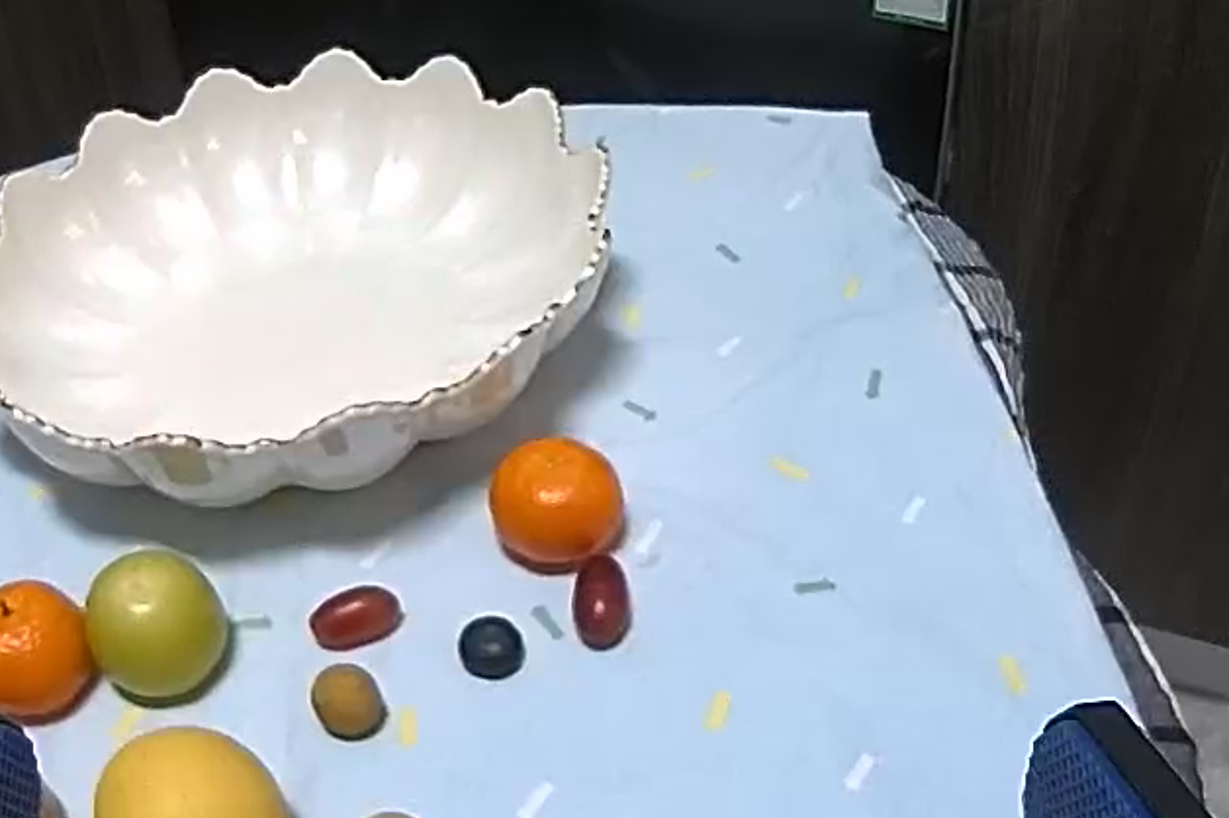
- Suppose I mirror this picture across its horizontal axis. Would the green apple then appear on the left or right?
a) right
b) left
- b)
- Imagine wiping the image blank with a sideways stroke beginning at the left border. Does the green apple vanish ahead of the centre point?
a) yes
b) no
- a)
